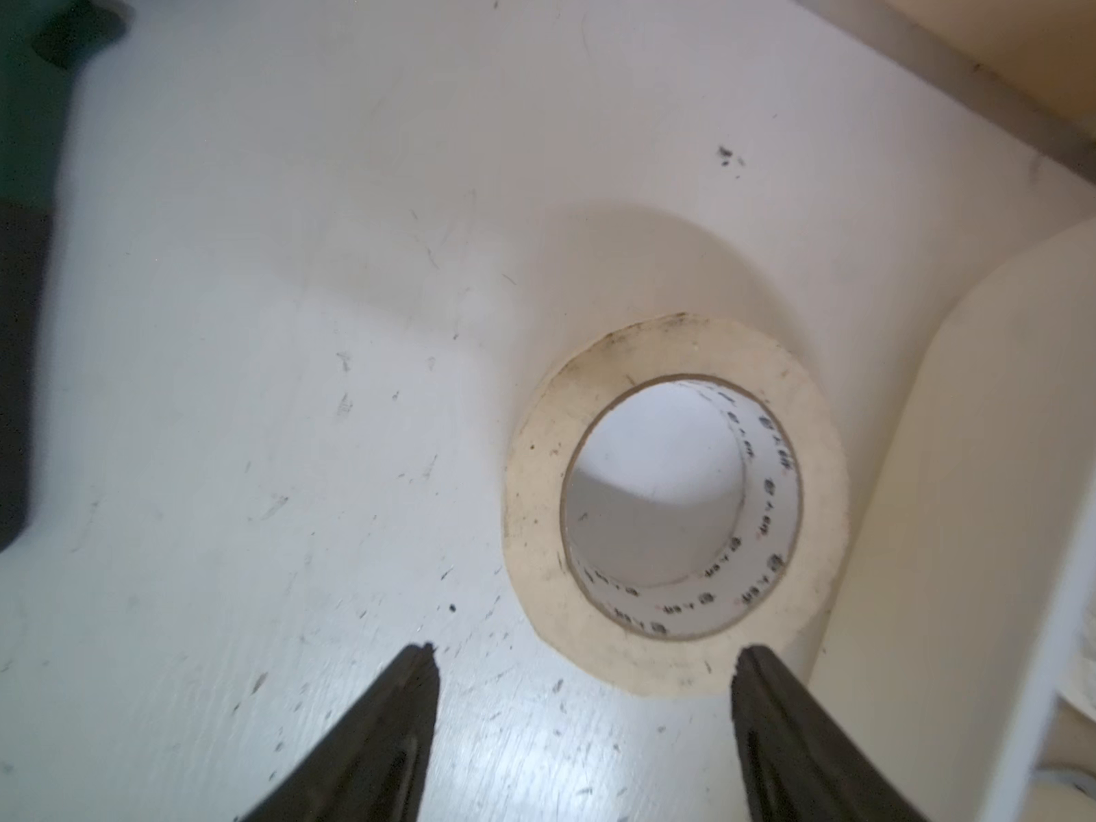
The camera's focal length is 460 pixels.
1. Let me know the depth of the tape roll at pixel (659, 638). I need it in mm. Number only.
149
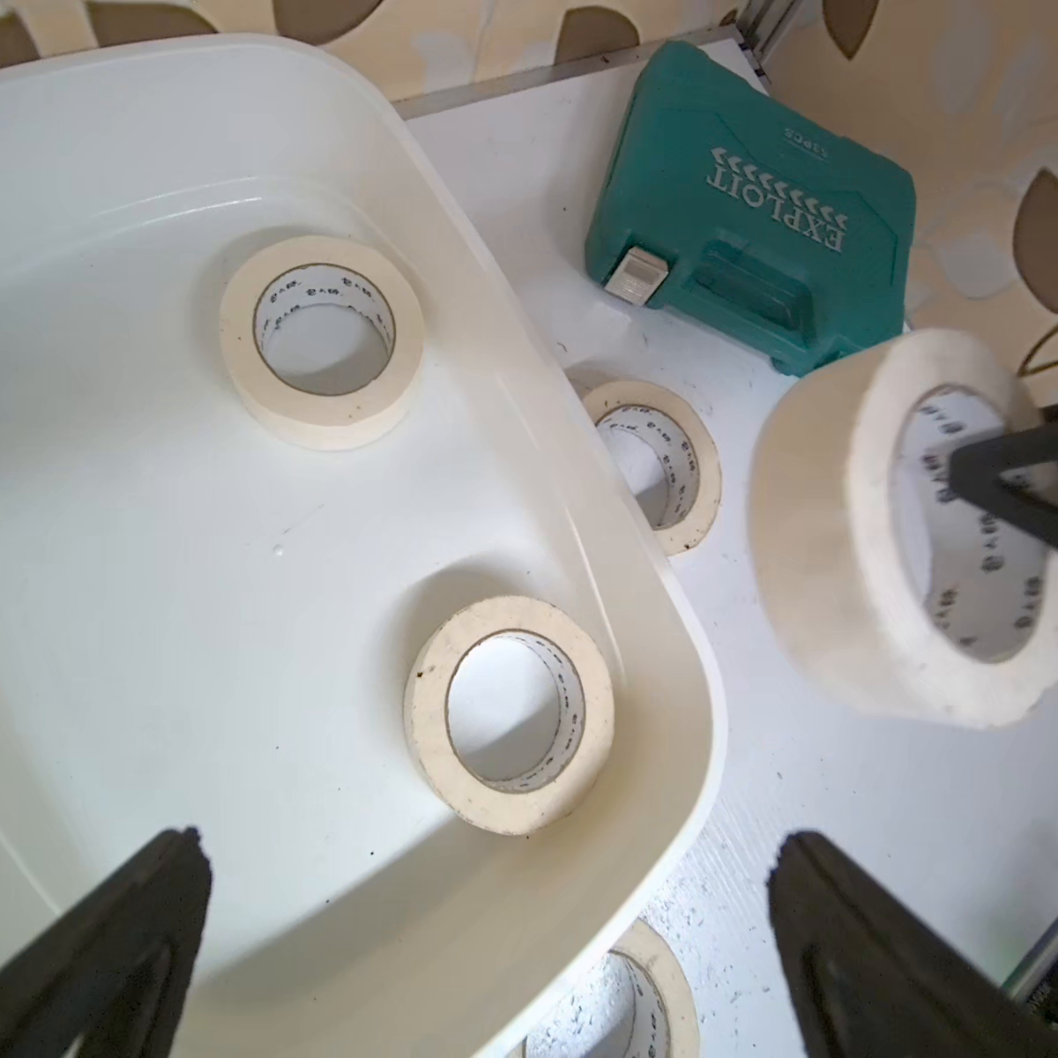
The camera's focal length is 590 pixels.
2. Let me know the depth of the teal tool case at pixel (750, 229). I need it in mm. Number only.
420
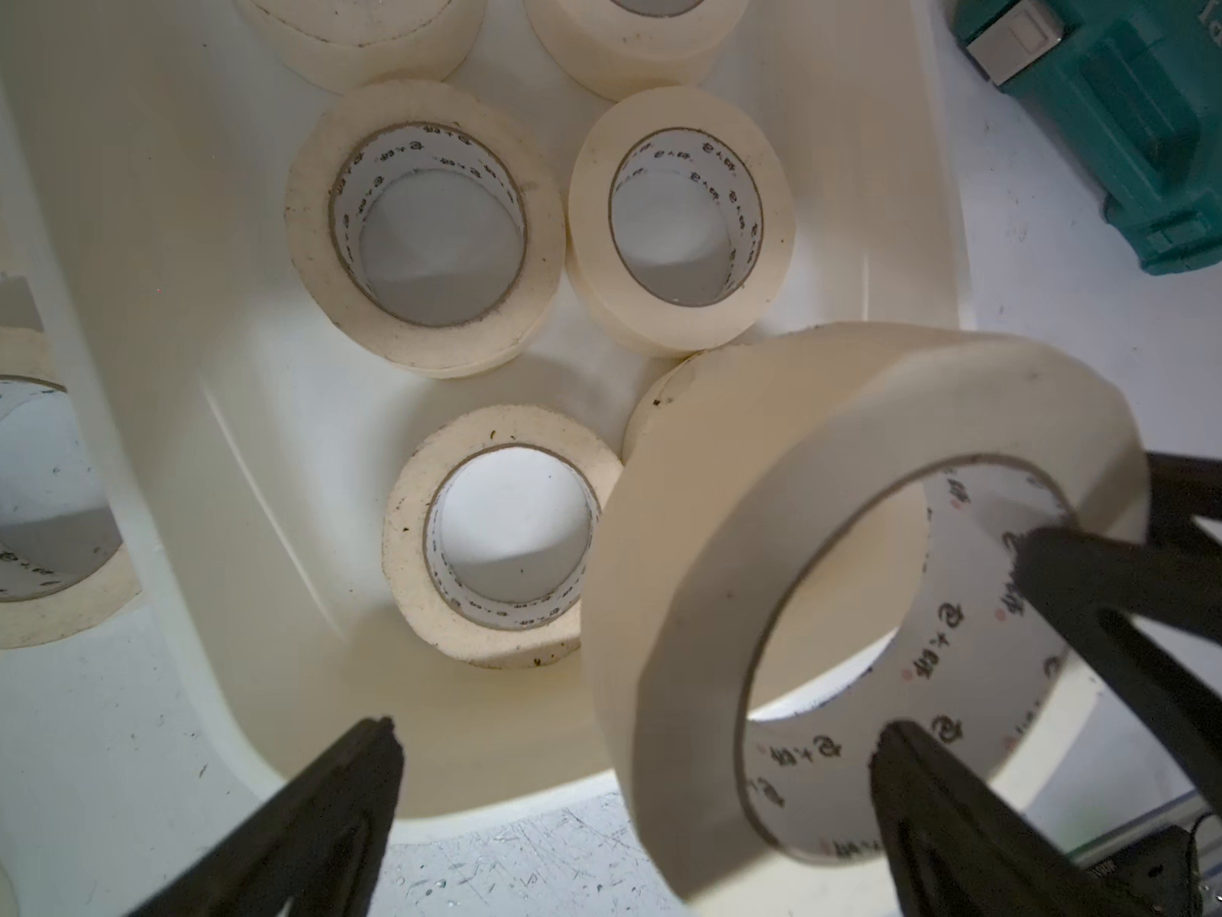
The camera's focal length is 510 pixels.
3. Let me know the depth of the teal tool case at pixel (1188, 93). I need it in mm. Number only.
307
